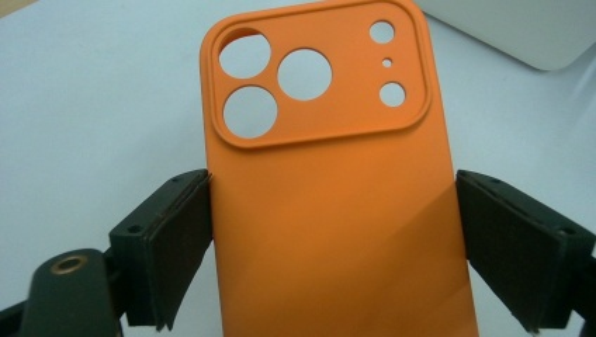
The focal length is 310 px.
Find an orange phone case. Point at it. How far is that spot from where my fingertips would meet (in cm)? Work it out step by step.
Where the fingertips would meet: pixel (324, 188), depth ~ 11.4 cm
Orange phone case: pixel (340, 254), depth ~ 8.4 cm
Ahead = object depth - fingertip depth = 8.4 - 11.4 = -3.0 cm
Right of the fingertips ~ 0.2 cm
Down from the fingertips ~ 1.6 cm
Total distance = sqrt(ahead**2 + right**2 + down**2) = sqrt((-3.0)**2 + 0.2**2 + 1.6**2) = 3.4 cm
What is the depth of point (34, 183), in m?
0.198
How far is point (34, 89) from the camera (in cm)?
23.5
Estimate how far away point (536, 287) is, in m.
0.059
